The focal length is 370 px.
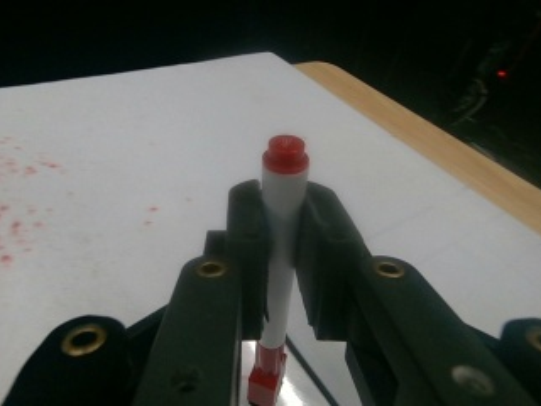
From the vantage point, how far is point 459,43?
1.360 metres

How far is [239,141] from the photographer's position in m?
0.298

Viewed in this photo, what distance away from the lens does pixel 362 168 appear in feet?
0.977

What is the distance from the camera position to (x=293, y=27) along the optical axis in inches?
47.32

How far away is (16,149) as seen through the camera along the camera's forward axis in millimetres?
247

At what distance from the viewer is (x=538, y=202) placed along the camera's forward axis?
0.334 metres

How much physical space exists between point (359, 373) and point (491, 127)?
1.914 meters

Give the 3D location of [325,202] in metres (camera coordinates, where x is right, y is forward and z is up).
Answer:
(0.013, 0.092, 0.000)

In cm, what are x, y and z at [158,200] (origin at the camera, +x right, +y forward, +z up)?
(-7.3, 23.4, 0.2)

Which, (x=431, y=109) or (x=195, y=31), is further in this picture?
(x=431, y=109)

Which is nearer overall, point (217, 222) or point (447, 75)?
point (217, 222)

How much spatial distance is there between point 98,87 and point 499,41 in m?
1.712

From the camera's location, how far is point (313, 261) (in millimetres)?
82

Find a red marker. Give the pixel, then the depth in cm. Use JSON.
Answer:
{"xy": [279, 254], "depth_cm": 9.6}

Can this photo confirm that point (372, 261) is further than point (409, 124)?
No

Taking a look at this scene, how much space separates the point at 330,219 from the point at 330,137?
0.250m

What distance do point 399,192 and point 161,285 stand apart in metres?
0.188

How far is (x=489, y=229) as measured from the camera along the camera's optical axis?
26.8 centimetres
